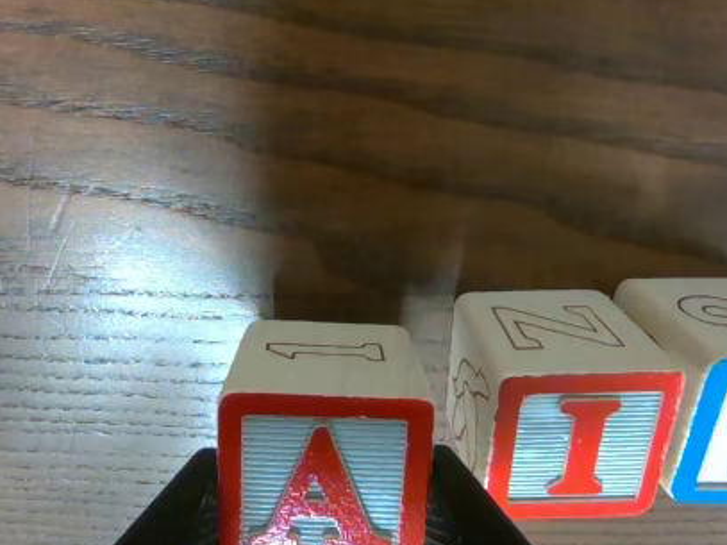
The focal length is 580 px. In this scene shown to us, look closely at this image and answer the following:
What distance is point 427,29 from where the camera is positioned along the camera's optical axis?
0.098 meters

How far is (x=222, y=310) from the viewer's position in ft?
0.377

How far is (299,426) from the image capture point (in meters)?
0.079

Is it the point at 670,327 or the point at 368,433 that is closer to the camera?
the point at 368,433

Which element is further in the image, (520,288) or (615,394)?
(520,288)

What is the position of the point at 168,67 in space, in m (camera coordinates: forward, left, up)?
(0.097, 0.033, 0.035)

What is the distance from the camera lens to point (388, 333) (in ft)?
0.343

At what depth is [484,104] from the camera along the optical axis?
104 millimetres

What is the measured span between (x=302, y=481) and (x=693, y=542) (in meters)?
0.124

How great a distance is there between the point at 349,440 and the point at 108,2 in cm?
7.9

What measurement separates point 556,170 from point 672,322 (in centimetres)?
3.3

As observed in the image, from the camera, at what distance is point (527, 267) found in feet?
0.384

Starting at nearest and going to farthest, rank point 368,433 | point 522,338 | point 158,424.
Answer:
1. point 368,433
2. point 522,338
3. point 158,424

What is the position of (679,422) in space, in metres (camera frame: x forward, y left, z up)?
(0.098, -0.051, -0.024)

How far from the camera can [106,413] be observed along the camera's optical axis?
4.82 inches

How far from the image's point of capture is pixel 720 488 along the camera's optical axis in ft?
0.336

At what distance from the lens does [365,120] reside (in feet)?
0.338

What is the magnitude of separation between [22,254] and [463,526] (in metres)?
0.093

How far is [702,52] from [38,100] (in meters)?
0.116

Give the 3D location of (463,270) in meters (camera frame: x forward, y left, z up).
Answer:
(0.116, -0.019, 0.000)

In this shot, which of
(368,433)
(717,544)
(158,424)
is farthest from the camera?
(717,544)

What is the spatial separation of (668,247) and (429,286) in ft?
0.155

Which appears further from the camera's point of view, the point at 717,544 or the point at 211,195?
the point at 717,544
